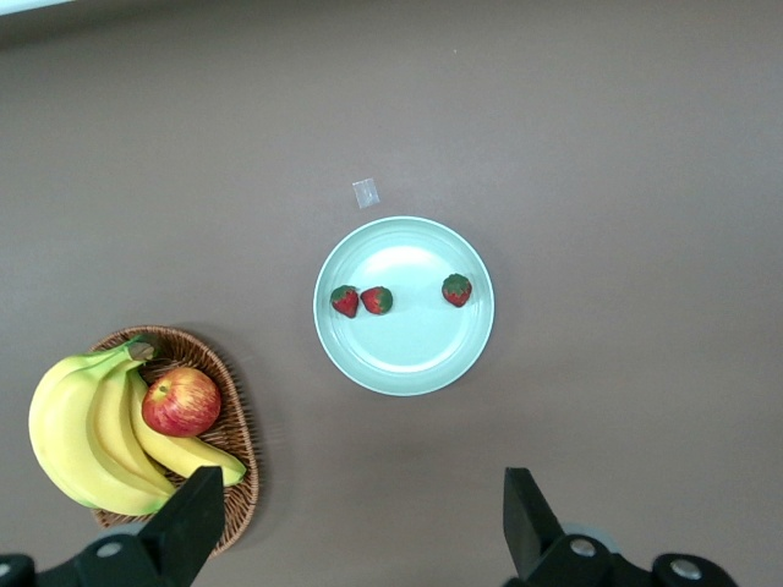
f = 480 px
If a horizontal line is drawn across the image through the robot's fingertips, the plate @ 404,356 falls above it.
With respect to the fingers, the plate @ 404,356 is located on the right.
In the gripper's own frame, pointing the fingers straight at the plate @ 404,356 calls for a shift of 0.8 inches right and 1.4 inches down.
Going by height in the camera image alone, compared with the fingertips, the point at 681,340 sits higher.
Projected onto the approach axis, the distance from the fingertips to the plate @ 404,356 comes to 14.7 inches.
